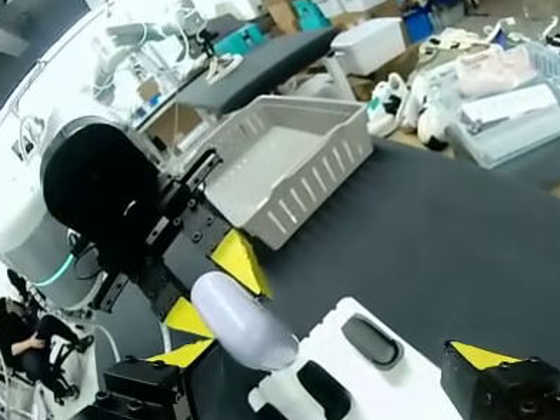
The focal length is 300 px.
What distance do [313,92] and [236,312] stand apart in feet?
7.286

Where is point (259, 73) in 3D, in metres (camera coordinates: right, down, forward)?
(-0.107, -0.585, 1.205)

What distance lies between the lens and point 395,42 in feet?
4.712

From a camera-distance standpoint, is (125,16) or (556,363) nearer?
(556,363)

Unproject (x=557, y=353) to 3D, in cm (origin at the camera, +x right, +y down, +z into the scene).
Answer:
(22.4, 11.7, 14.6)

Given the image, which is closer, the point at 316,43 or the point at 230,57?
the point at 316,43

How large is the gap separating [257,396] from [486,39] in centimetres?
133.0

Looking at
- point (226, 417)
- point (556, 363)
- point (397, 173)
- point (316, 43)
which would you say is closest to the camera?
point (556, 363)

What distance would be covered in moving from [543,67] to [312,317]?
0.760m

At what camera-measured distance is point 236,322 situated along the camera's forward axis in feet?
0.380

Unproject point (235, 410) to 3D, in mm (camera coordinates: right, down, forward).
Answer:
(-60, 222, 283)

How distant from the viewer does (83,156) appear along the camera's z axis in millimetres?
151

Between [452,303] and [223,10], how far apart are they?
16.936 ft

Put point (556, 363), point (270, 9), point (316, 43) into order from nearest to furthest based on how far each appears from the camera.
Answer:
1. point (556, 363)
2. point (316, 43)
3. point (270, 9)

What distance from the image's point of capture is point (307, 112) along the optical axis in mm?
531

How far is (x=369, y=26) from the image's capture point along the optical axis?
4.954ft

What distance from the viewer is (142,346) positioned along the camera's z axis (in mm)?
446

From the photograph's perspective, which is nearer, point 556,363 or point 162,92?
point 556,363

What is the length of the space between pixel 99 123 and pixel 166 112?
3.140 metres

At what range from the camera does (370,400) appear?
0.697 feet

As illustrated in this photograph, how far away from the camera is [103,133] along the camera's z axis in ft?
0.510

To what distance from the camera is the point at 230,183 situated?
0.621 meters

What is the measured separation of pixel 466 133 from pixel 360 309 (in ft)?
1.237
